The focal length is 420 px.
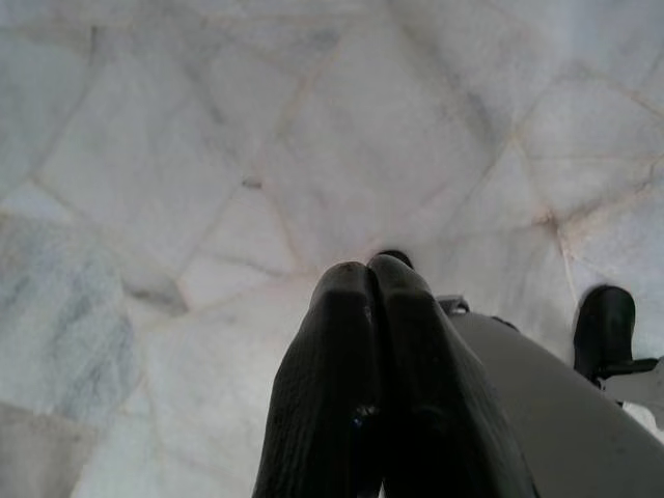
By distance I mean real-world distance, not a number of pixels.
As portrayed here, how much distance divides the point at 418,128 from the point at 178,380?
566 mm

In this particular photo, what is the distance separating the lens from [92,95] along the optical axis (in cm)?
73.0

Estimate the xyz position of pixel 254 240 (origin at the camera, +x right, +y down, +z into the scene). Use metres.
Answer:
(-0.133, -0.011, 0.692)

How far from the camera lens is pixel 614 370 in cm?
55.2

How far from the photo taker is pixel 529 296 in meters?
0.641

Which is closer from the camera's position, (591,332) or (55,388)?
(591,332)

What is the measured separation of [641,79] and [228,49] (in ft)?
2.103

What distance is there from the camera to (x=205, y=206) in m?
0.701

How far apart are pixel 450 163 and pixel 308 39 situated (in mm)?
302

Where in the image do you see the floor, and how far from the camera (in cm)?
(208,155), 70.0 cm

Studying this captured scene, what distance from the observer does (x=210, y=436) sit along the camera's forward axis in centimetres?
70.3

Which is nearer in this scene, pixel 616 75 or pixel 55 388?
pixel 616 75

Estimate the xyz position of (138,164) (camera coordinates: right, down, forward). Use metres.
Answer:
(-0.333, -0.138, 0.714)

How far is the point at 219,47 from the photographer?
2.292 ft

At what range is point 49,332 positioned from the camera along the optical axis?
73.2 centimetres

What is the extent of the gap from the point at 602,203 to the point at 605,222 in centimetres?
2.8

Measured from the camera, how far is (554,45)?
25.65 inches
